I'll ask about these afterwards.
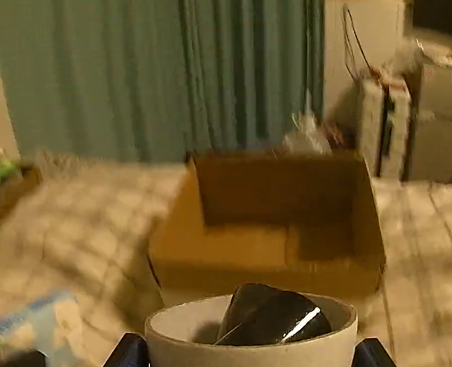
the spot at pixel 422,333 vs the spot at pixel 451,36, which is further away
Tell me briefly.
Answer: The spot at pixel 451,36 is deeper.
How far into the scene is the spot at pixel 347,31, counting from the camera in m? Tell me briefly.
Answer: Estimated at 2.02 m.
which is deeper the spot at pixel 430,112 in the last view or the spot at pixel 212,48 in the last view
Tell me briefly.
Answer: The spot at pixel 212,48 in the last view, I'd say.
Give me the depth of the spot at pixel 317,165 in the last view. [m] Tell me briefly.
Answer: The spot at pixel 317,165 in the last view sits about 0.43 m away.
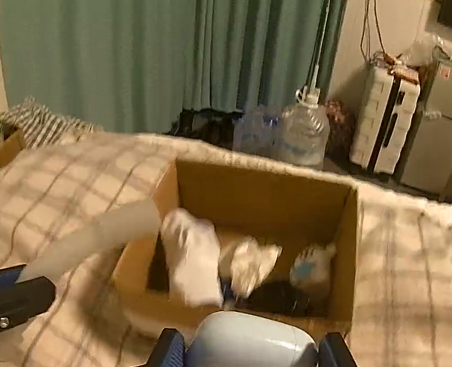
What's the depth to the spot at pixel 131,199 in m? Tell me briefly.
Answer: Estimated at 0.48 m.
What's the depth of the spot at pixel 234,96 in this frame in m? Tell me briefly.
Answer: The depth is 2.45 m.
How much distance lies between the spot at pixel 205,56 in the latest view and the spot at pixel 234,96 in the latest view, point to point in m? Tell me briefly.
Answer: About 0.36 m.
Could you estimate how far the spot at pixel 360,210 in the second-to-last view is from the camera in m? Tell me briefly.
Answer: I'd say 0.40 m.
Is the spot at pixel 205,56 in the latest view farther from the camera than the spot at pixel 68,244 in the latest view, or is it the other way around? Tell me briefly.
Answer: The spot at pixel 205,56 in the latest view, by depth.
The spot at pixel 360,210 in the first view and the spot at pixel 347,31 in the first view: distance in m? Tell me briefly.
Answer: Just about 2.01 m.
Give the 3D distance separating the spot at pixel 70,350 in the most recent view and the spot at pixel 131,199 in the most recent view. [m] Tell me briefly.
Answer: approx 0.23 m
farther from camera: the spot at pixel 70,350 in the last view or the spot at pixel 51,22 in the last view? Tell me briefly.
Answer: The spot at pixel 51,22 in the last view sits farther back.
